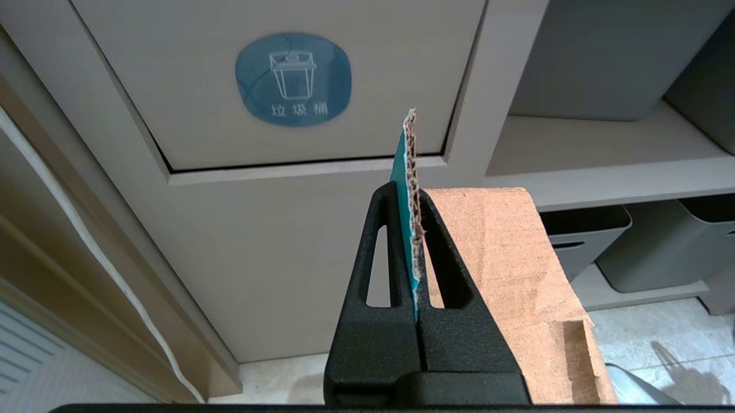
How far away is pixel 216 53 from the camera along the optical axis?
301 millimetres

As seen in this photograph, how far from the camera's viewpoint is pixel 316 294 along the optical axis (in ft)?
2.027

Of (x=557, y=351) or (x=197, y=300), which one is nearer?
(x=557, y=351)

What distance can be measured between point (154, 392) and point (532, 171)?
733 millimetres

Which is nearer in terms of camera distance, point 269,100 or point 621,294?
point 269,100

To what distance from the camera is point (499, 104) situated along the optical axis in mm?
360

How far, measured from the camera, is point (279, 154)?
402mm

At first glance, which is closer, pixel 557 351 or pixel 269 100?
pixel 557 351

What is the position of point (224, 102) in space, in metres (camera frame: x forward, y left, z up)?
(0.341, 0.131, 0.100)

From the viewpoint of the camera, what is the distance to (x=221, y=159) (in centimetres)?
40.2

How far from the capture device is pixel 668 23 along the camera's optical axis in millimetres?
510

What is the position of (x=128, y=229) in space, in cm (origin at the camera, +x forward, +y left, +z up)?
(44.2, 28.4, -2.2)

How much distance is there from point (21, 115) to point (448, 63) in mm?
351

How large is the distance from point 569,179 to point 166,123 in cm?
52.5

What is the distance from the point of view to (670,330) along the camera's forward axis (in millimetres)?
903

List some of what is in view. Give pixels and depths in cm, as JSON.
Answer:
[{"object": "cardboard scrap", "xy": [505, 275], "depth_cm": 14.3}]

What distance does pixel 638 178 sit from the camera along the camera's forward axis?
54.8 centimetres

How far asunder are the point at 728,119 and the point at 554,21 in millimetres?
379
